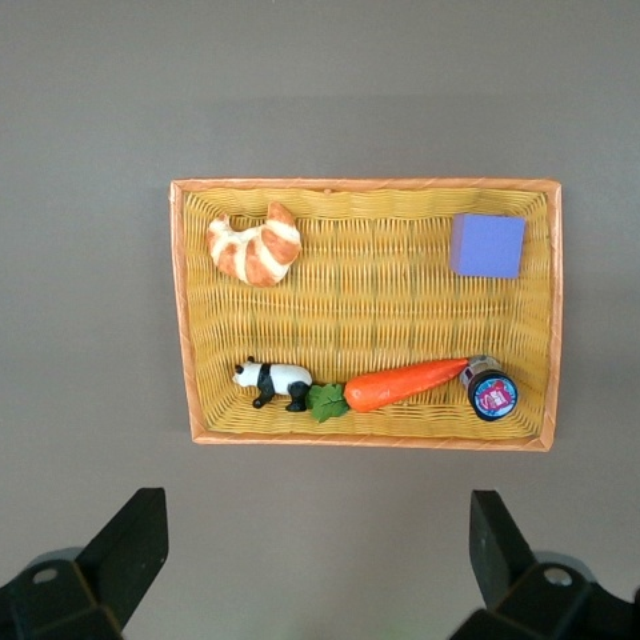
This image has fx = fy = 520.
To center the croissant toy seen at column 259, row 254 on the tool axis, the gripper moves 87 millimetres left and 104 millimetres up.
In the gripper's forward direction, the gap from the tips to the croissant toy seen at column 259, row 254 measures 391 millimetres.
